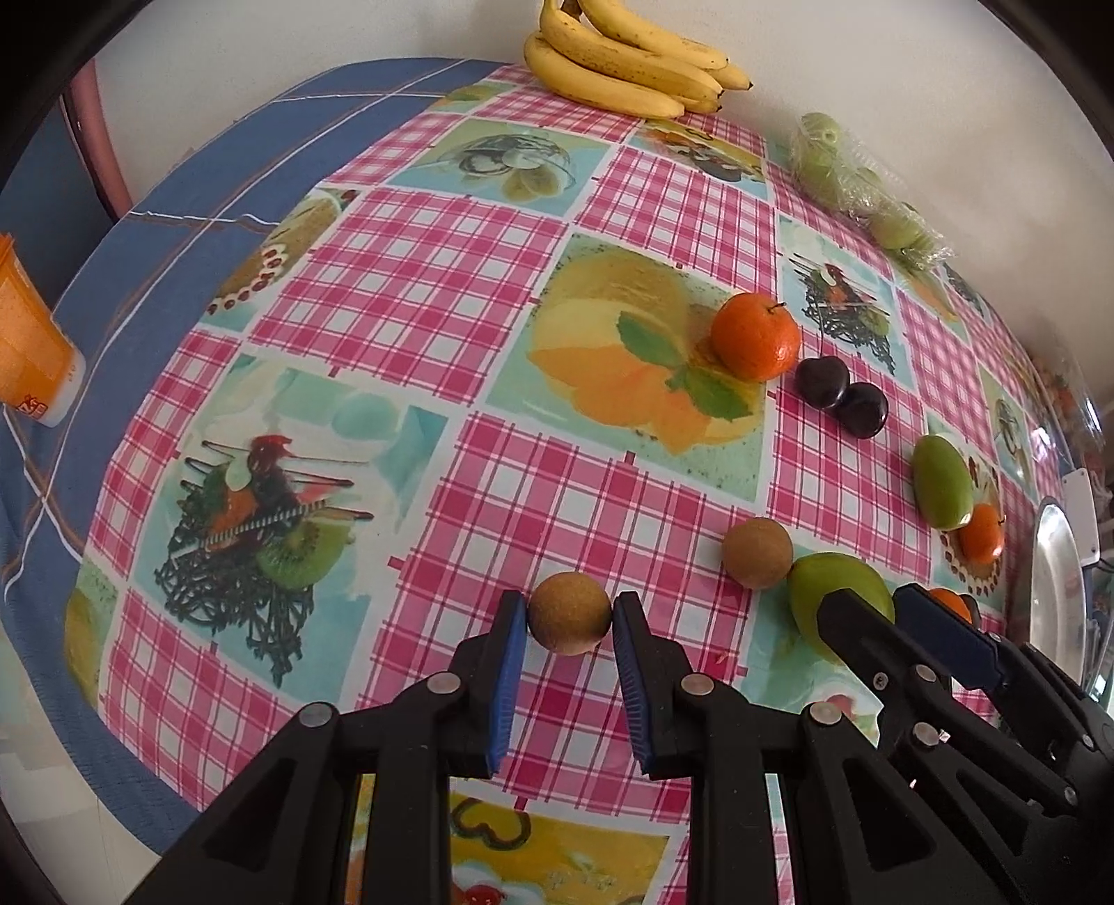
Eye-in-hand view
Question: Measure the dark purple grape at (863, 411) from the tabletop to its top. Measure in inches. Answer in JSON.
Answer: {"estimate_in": 1}

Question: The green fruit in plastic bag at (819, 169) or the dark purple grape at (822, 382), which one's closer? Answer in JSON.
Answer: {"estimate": "dark purple grape"}

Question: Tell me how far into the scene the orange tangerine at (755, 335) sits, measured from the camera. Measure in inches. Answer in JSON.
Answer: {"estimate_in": 6}

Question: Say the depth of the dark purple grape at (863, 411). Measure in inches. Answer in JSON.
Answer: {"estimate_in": 7}

